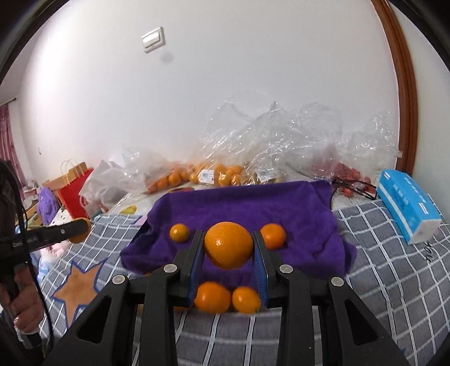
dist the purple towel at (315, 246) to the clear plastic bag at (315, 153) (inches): 8
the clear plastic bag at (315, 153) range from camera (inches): 13
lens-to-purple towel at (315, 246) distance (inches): 9
